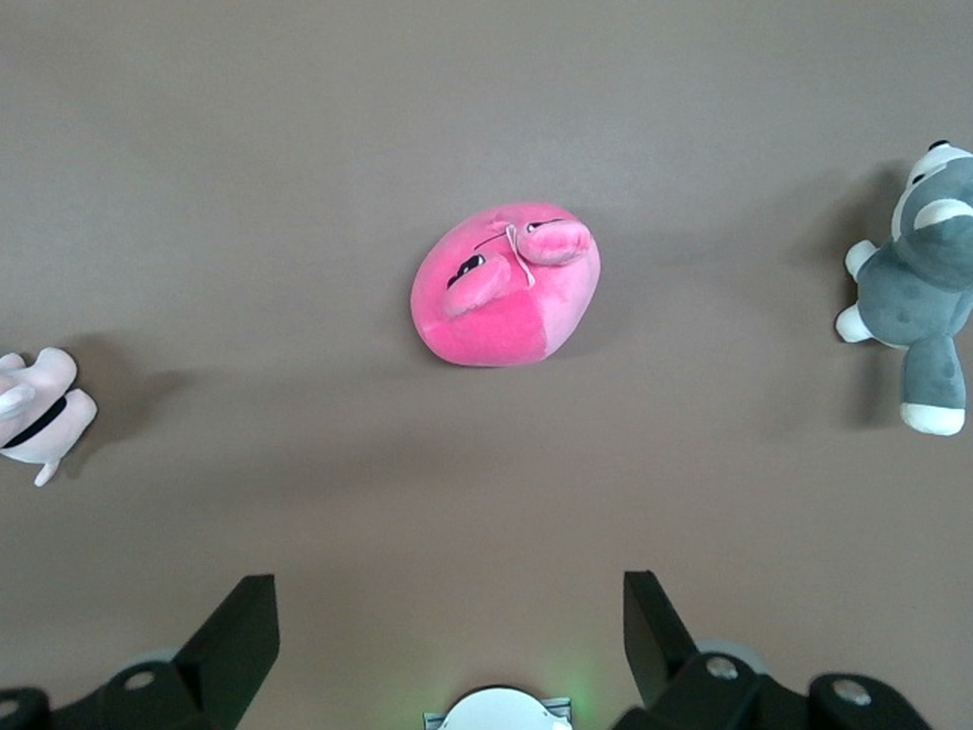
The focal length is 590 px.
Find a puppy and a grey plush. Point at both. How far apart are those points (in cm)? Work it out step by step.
Puppy: at (38, 412), depth ≈ 57.7 cm
Grey plush: at (912, 291), depth ≈ 56.7 cm
Difference in the image plane ≈ 86.6 cm
Depth difference = 57.7 - 56.7 = 1.0 cm
Total distance = sqrt(difference in the image plane^2 + depth difference^2) = sqrt(86.6^2 + 1.0^2) = 86.6 cm
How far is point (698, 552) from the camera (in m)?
0.702
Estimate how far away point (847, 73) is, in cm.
60.8
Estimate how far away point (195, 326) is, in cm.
63.6
